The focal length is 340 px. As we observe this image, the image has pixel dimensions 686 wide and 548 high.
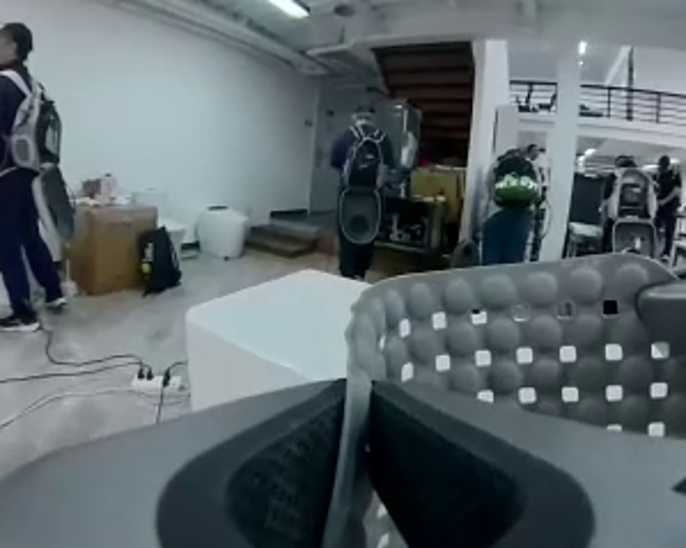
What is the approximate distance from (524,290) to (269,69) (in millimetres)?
4825

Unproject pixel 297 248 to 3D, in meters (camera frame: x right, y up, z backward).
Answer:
(-0.534, 0.286, -3.999)

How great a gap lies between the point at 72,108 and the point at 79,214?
3.281 feet

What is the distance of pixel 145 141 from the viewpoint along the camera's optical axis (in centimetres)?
296.4

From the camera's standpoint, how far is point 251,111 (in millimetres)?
3968

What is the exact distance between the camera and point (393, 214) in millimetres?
3418

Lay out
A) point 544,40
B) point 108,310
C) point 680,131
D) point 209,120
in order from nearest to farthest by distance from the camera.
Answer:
point 108,310, point 544,40, point 209,120, point 680,131

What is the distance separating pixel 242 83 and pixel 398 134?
2016 millimetres

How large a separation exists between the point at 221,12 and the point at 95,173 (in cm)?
221.1

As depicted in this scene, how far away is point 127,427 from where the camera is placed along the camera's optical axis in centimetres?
124.3

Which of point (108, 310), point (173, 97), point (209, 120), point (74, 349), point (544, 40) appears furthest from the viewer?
point (209, 120)

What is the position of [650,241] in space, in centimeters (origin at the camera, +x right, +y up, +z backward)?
(209.4, 13.8, -187.1)

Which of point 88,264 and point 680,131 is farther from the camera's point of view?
point 680,131

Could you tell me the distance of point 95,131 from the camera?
8.316 feet

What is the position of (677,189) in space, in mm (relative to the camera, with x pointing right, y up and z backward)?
(4697, 992, -3536)

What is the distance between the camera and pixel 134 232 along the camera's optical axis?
8.009ft

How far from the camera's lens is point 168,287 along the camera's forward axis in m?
2.68

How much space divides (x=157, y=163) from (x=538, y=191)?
342.6 centimetres

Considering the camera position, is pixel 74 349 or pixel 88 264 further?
pixel 88 264

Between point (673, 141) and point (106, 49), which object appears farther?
point (673, 141)

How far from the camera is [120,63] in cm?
249.8

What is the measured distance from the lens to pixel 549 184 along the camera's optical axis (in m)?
2.81

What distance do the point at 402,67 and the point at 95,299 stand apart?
4.14 metres
